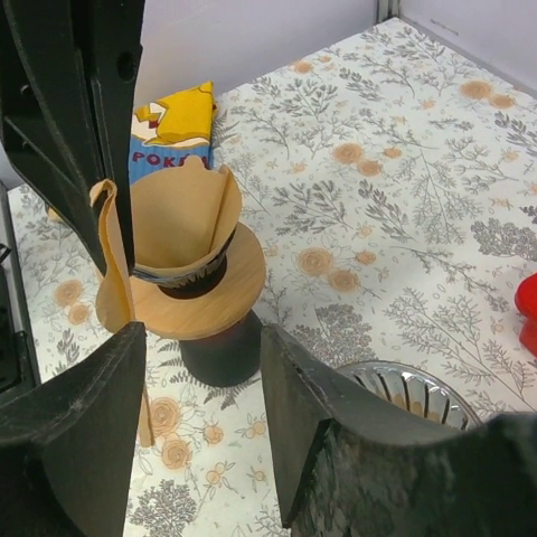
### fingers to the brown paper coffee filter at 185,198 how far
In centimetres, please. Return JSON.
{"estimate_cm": 23.2}

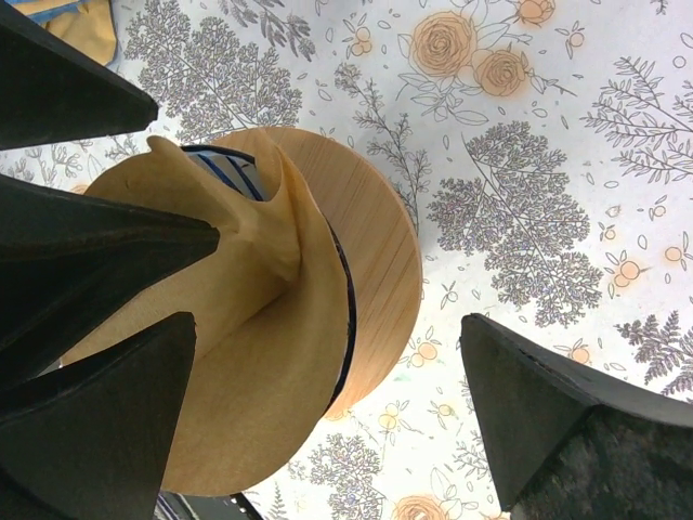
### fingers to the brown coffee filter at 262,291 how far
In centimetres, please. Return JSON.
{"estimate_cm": 2.4}

